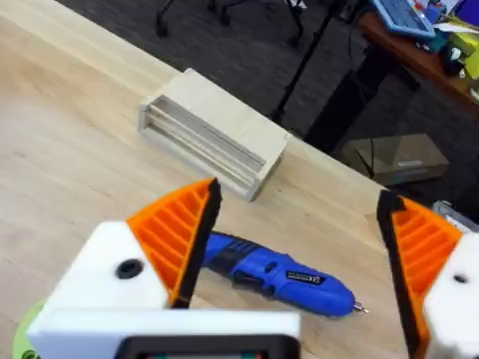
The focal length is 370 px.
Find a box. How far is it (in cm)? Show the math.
Position in the image: (214, 145)
Opposite edges: (154, 93), (274, 170)
Apparent span = √((274 − 154)² + (170 − 93)²) = 143 px
True span ≈ 18.7 cm
Distance = focal length × true span ÷ apparent span = 370 × 18.7 ÷ 143 = 48.4 cm
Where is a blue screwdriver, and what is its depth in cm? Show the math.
Position in the image: (279, 274)
Opposite edges: (277, 300), (293, 259)
Apparent span = √((293 − 277)² + (300 − 259)²) = 44 px
True span ≈ 4.9 cm
Distance = focal length × true span ÷ apparent span = 370 × 4.9 ÷ 44 = 41.2 cm
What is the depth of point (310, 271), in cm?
43.3
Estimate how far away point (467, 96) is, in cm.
124.8
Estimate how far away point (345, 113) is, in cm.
157.7
